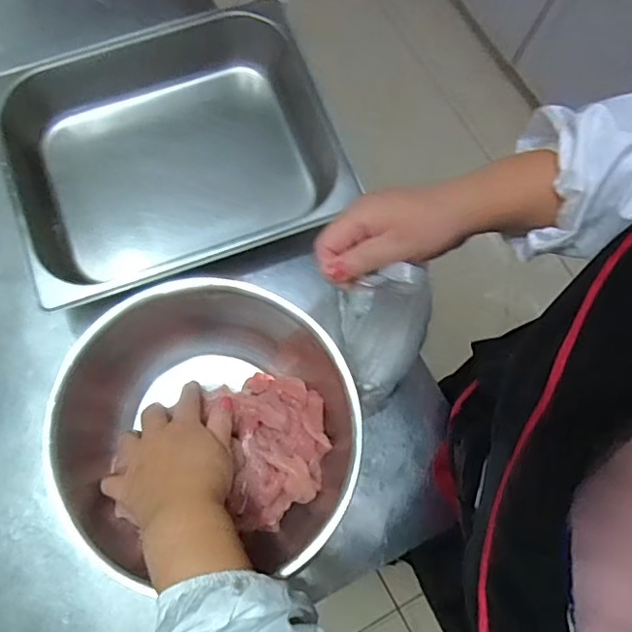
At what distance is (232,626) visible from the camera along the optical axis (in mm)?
289

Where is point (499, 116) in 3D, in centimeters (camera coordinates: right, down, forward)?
(51.7, -56.6, 162.6)

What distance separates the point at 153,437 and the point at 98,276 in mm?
191

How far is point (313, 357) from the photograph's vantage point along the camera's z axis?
20.21 inches

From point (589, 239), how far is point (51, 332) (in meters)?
0.481

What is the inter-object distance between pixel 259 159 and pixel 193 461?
350mm

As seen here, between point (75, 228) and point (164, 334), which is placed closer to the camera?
point (164, 334)

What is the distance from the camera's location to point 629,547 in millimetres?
190

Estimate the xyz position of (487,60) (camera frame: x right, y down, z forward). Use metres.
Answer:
(0.475, -0.718, 1.609)

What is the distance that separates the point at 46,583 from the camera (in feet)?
1.553

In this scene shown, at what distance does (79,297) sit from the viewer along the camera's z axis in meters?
0.486

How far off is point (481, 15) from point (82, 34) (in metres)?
1.298

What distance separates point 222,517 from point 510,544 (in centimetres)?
20.1

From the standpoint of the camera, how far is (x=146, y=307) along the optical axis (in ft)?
1.566

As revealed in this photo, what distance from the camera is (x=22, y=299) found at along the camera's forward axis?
540mm

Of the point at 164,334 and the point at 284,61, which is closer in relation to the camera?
the point at 164,334

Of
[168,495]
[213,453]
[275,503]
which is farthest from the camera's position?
[275,503]

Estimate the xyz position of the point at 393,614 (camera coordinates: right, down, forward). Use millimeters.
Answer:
(173, 683, 1259)

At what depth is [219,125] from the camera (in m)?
0.614

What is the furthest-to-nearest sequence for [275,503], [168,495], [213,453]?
1. [275,503]
2. [213,453]
3. [168,495]

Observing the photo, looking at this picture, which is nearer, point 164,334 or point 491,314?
point 164,334

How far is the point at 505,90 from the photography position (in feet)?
5.291

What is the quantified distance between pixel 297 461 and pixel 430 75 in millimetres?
1445
